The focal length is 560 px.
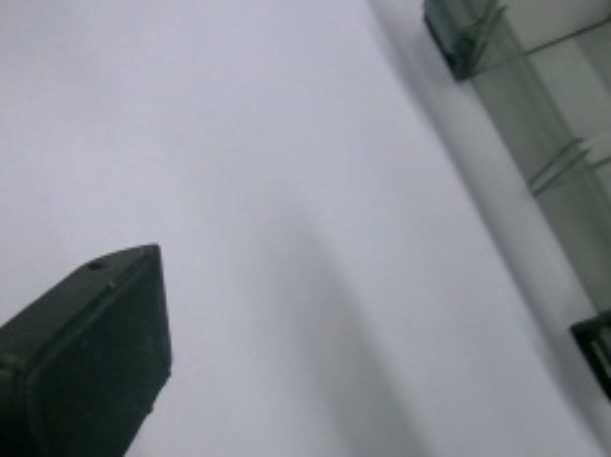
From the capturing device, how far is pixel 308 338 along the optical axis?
0.177 m

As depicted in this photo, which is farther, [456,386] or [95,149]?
[95,149]

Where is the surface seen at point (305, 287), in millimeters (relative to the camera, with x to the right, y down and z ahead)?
(0, 19, 182)

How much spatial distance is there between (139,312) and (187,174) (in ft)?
0.367

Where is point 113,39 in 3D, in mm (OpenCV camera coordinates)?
(-67, -67, 206)

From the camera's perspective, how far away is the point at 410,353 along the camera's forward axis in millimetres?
175

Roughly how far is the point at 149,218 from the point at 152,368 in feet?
0.351

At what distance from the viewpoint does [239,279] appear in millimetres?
183

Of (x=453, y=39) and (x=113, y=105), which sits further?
(x=113, y=105)

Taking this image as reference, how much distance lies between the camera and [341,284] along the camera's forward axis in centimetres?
18.1

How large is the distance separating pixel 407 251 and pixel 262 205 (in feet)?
0.168

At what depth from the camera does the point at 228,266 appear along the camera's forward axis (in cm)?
18.4

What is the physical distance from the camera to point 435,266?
0.594 feet

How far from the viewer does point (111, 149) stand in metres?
0.196

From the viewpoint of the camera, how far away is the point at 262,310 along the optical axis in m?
0.180

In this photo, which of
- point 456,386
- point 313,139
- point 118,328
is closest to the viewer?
point 118,328

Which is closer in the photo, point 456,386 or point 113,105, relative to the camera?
point 456,386

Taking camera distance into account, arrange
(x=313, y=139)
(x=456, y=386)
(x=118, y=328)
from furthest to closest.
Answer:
(x=313, y=139) > (x=456, y=386) > (x=118, y=328)

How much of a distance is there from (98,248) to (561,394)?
0.514 feet

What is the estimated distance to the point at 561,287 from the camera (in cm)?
17.7

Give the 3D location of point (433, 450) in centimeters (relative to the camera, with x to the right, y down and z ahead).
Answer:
(4.0, 6.9, 16.7)

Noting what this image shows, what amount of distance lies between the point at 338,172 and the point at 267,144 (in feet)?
0.087

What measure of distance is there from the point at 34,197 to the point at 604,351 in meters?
0.188
